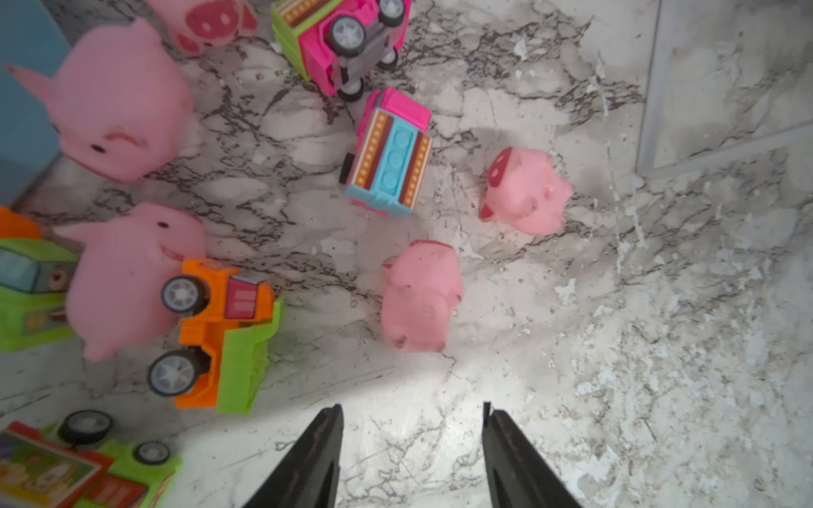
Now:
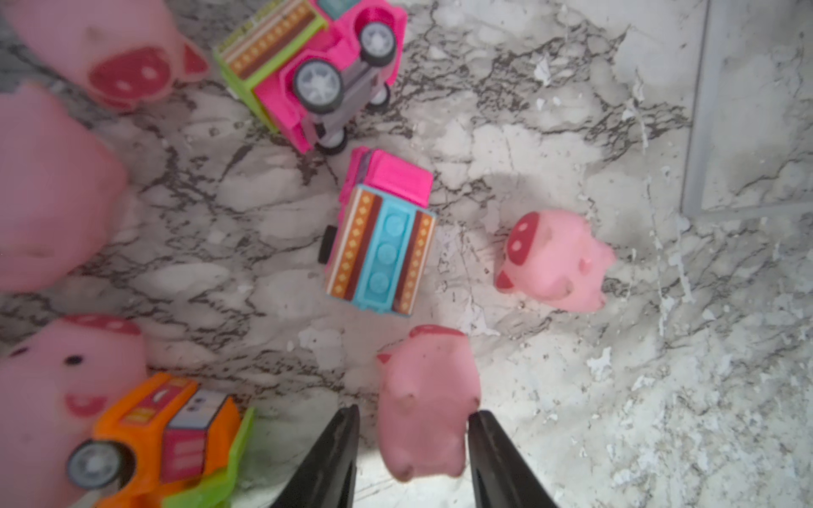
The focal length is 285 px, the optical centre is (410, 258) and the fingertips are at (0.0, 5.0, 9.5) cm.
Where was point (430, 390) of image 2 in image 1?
[424, 283]
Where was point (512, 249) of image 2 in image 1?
[491, 176]
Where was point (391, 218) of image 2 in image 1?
[400, 134]
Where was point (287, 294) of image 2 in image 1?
[312, 208]
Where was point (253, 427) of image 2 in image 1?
[283, 311]
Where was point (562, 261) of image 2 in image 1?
[529, 184]
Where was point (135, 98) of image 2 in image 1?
[211, 39]
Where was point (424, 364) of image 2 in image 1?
[420, 264]
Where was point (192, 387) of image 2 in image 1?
[240, 268]
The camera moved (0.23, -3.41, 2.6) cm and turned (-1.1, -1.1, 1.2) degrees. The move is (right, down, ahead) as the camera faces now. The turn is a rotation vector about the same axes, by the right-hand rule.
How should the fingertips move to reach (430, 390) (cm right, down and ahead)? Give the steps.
Same point in image 1: (424, 283)
Lens distortion: small
Corrected for the turn = (424, 283) rotated by (1.1, 1.1, -1.2) degrees = (430, 277)
Shift in y = 277 − 390 = -113 px
Pixels from centre = 277 − 258 = 19 px
Depth = (focal length × move down − pixels from centre × move ahead) / shift = (285 × (-3.41) − 19 × 2.6) / (-113) = (-971.85 − 49.4) / (-113) = -1021.25 / (-113) = 9.0 cm
Right of the camera ≈ 0.6 cm
Down from the camera ≈ 3.9 cm
From the fingertips = (right, down, depth) − fingertips = (0.6, 3.9, 9.0) − (0.0, 5.0, 9.5) = (0.6, -1.1, -0.5) cm
Would closing now pinch that exact spot? maybe
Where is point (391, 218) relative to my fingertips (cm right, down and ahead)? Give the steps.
Same point in image 1: (400, 134)
Lens distortion: small, but non-square pixels can throw off triangulation
Depth ≈ 7.8 cm
Right of the camera = (x − centre x) × depth / focal length = (391 − 410) × 7.8 / 285 = -0.5 cm
Down from the camera = (y − centre y) × depth / focal length = (218 − 258) × 7.8 / 285 = -1.1 cm
From the fingertips = (right, down, depth) − fingertips = (-0.5, -1.1, 7.8) − (0.0, 5.0, 9.5) = (-0.5, -6.1, -1.7) cm
Would closing now pinch that exact spot? no
